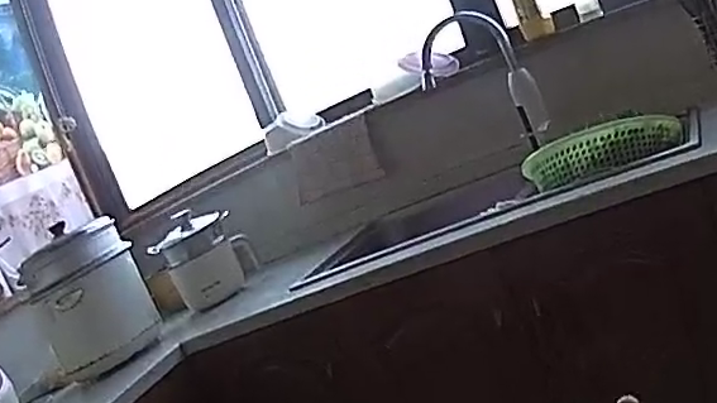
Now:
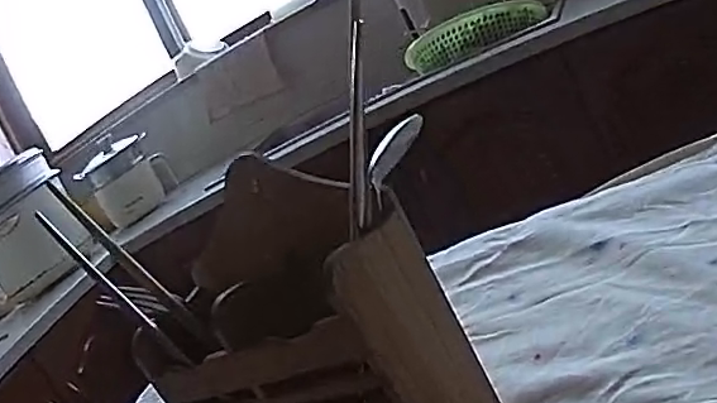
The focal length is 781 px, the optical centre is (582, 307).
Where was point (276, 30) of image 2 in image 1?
[378, 113]
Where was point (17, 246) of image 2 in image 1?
[79, 323]
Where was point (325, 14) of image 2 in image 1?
[433, 101]
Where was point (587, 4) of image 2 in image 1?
out of view
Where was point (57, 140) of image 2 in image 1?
[136, 198]
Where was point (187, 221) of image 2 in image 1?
[267, 324]
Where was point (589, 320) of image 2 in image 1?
out of view
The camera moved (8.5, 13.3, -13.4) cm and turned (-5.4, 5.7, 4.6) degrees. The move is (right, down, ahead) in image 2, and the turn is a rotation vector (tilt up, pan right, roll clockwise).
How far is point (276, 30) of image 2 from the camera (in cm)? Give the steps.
In image 1: (378, 113)
Lens distortion: too large to triangulate
Estimated depth ≈ 176.1 cm
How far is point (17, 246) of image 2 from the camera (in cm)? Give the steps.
In image 1: (79, 323)
Lens distortion: too large to triangulate
Estimated depth ≈ 139.3 cm
